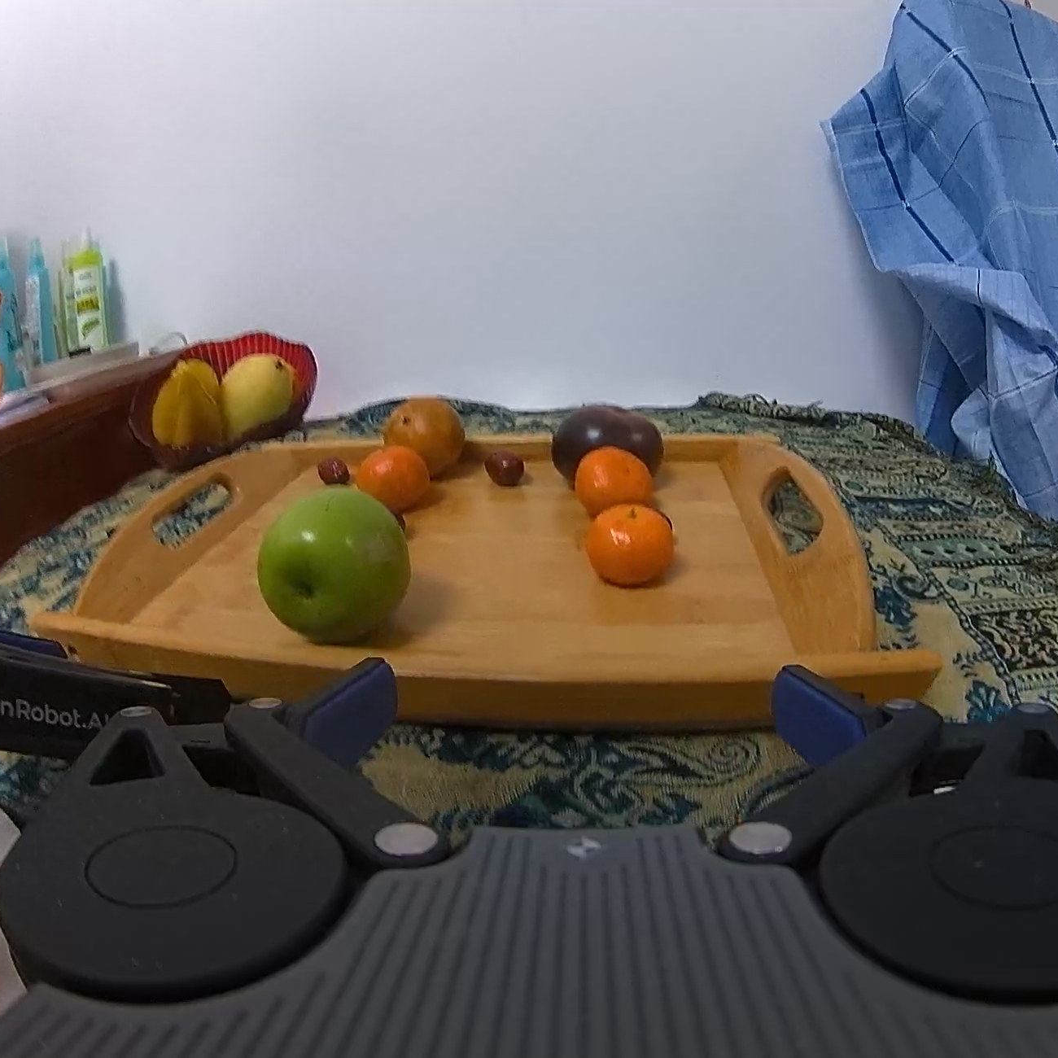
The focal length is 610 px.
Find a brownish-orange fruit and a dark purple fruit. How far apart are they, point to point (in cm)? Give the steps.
Brownish-orange fruit: pixel (427, 434), depth ≈ 36.6 cm
Dark purple fruit: pixel (606, 440), depth ≈ 34.0 cm
Gap across the image ≈ 11.0 cm
Depth gap = 36.6 - 34.0 = 2.6 cm
Straight-line distance = √(gap across the image² + depth gap²) = √(11.0² + 2.6²) = 11.3 cm
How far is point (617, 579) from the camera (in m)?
0.26
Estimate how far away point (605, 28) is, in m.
0.58
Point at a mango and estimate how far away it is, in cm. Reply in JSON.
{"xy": [258, 393], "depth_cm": 51.1}
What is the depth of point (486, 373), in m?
0.76
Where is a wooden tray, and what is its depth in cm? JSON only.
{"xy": [513, 684], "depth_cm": 18.2}
